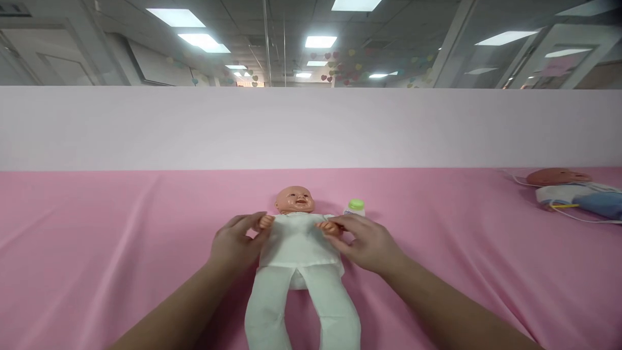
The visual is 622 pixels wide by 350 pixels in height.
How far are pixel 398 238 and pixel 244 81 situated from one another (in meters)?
7.446

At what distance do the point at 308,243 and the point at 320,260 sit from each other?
1.84 inches

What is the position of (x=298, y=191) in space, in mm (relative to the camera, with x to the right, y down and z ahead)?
(-38, 64, 463)

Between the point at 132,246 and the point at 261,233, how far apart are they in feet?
1.206

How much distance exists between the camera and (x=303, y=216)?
41.6cm

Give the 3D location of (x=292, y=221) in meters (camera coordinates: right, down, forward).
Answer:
(-0.046, 0.153, 0.395)

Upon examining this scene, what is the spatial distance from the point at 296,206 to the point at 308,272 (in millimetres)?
187

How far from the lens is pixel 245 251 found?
0.268 metres

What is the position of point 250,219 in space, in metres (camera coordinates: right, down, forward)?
(-0.117, 0.114, 0.299)

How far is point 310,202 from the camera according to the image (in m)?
0.446

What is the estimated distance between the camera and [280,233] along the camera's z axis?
0.368 metres

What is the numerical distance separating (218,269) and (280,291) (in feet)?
0.362

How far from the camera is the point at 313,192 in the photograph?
26.65 inches

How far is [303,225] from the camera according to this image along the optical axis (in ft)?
1.267

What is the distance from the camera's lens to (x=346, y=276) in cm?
33.7

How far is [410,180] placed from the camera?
2.921 ft

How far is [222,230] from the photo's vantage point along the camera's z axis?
28.1cm

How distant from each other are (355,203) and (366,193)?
10.61 inches
